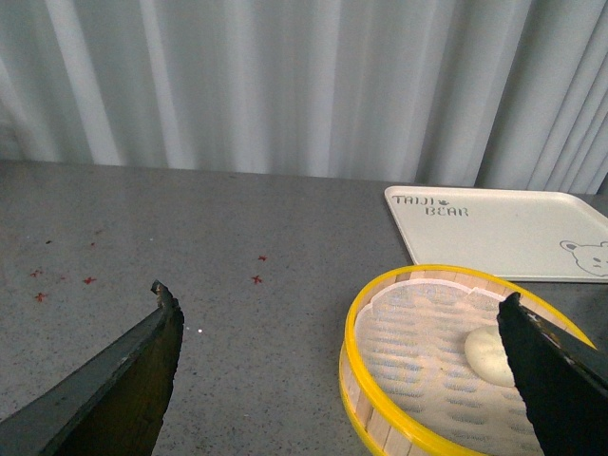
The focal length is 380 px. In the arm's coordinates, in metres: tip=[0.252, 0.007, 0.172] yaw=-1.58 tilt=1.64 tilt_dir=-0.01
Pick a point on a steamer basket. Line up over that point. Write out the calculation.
Steamer basket: pixel (380, 404)
Spot straight below the gripper: below the picture
Gap right in the picture: about 0.053 m
Gap up in the picture: about 0.110 m
Picture right, in the arm's axes = (cos(yaw), sin(yaw)) = (cos(-1.58), sin(-1.58)) = (-0.009, -1.000)
Picture up, in the arm's axes = (-sin(yaw), cos(yaw)) = (1.000, -0.009)
Move = gap right * picture right + gap up * picture up = 0.053 * (-0.009, -1.000) + 0.110 * (1.000, -0.009) = (0.110, -0.054) m
New position = tip + move = (0.252, 0.007) + (0.110, -0.054) = (0.362, -0.047) m
Distance to move = sqrt(0.110^2 + (-0.054)^2) = 0.123 m
Lined up before the move (within 0.02 m)? 0.123 >= 0.02, so no
